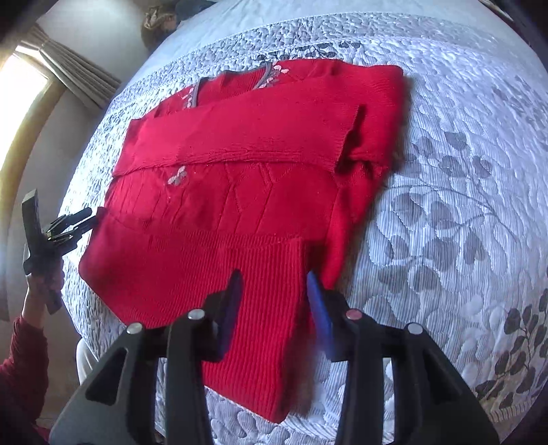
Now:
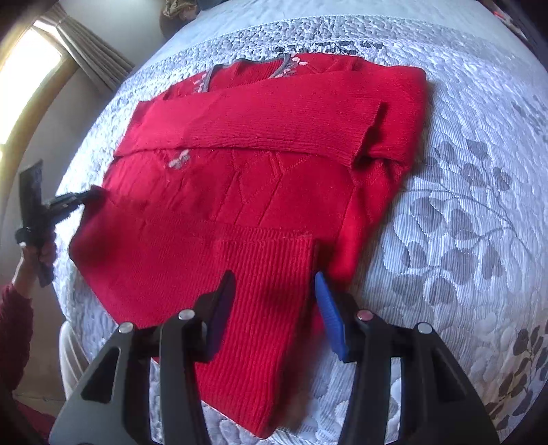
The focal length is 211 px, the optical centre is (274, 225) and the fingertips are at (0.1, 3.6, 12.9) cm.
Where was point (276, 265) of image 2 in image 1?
[273, 267]
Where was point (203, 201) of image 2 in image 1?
[204, 214]
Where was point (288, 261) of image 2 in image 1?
[284, 262]
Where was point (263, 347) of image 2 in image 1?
[269, 339]
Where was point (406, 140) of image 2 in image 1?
[384, 141]
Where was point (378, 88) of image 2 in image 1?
[356, 91]
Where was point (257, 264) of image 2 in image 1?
[257, 268]
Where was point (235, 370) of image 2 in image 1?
[245, 362]
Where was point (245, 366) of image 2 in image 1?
[254, 357]
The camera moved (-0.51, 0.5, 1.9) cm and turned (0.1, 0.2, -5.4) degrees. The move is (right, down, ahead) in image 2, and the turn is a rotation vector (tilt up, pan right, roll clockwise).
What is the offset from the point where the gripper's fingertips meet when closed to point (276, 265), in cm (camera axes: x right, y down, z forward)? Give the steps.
Match in image 1: (273, 267)
Lens distortion: small
Corrected for the turn = (273, 267) rotated by (-0.1, -0.2, 5.4) degrees = (268, 267)
Parallax in x = 268 - 276 = -8 px, too small to triangulate
Depth ~ 14.0 cm
Right of the camera = (x - centre x) * depth / focal length = (276 - 274) * 14.0 / 211 = 0.1 cm
Down from the camera = (y - centre y) * depth / focal length = (265 - 225) * 14.0 / 211 = 2.7 cm
Offset = (right, down, depth) - fingertips = (0.1, 2.7, 14.0) - (0.1, 3.6, 12.9) = (0.0, -0.9, 1.1) cm
Between the fingers? maybe
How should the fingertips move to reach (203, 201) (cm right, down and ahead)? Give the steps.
Match in image 1: (204, 214)
Lens distortion: small
Corrected for the turn = (204, 214) rotated by (-0.1, -0.2, 5.4) degrees = (205, 208)
Parallax in y = 208 - 201 = 7 px, too small to triangulate
Depth ~ 19.0 cm
Right of the camera ~ -6.7 cm
Down from the camera ~ -2.2 cm
Offset = (right, down, depth) - fingertips = (-6.7, -2.2, 19.0) - (0.1, 3.6, 12.9) = (-6.8, -5.8, 6.1) cm
Between the fingers? no
